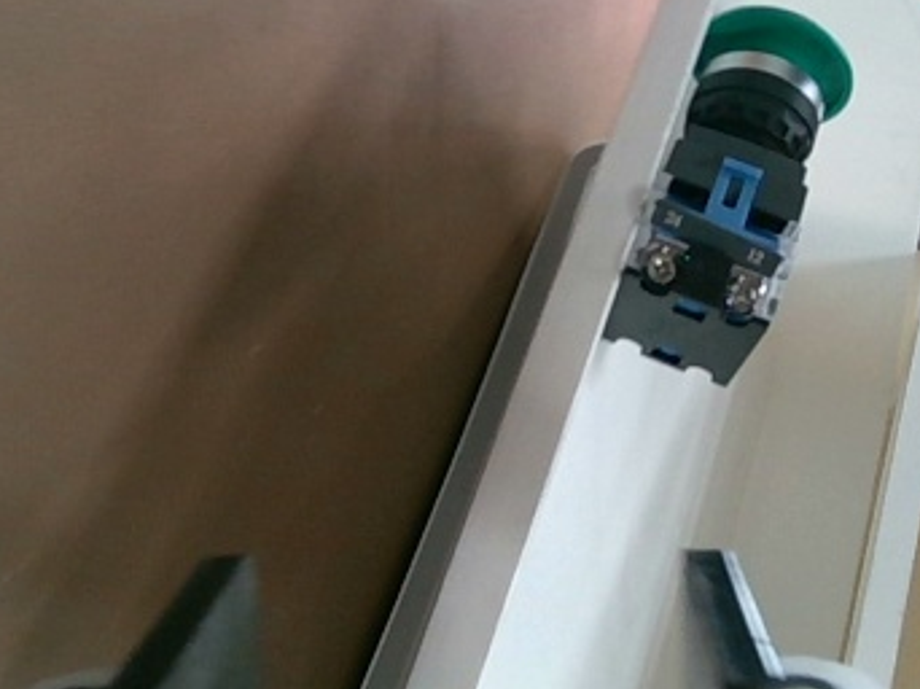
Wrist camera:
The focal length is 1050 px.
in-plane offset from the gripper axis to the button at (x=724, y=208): Right 5.6 centimeters, up 5.3 centimeters.
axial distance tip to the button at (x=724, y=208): 9.9 centimeters.
